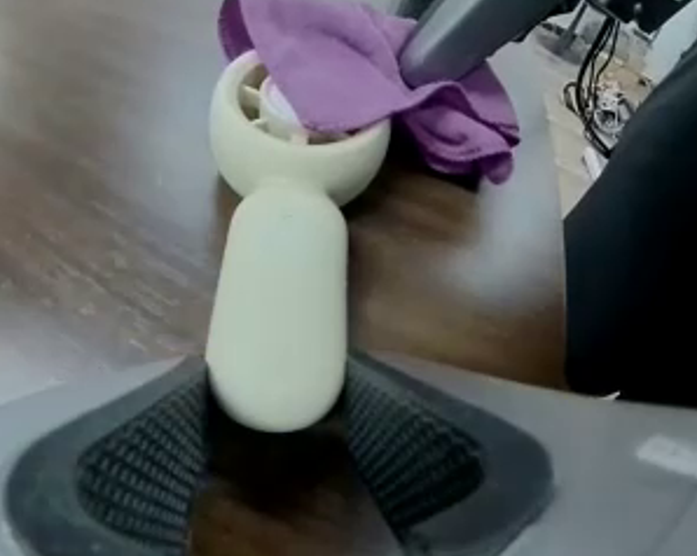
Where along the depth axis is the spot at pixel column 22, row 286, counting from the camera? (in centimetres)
10.0
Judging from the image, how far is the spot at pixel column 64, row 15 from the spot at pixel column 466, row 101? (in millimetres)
308
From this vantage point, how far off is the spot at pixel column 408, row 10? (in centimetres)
14.7
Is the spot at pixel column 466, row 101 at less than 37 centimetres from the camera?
Yes
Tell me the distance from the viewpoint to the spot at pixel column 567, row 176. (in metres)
1.467
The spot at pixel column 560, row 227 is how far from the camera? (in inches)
7.3
